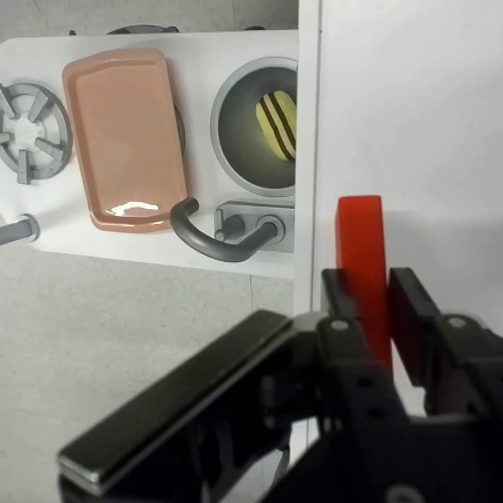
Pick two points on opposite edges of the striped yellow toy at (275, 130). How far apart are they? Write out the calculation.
Real size ≈ 8.0 cm
Edges: (275, 91), (275, 155)
Size in pixels = 155 - 91 = 64 px
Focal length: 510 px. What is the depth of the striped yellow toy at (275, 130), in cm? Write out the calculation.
Depth = focal length * real size / size in pixels = 510 * 8.0 / 64 = 63.8 cm
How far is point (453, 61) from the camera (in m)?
0.211
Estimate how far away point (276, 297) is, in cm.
119.5
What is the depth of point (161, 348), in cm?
133.9
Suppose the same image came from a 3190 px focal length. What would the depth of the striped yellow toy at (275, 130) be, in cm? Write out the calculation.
Depth = focal length * real size / size in pixels = 3190 * 8.0 / 64 = 398.8 cm
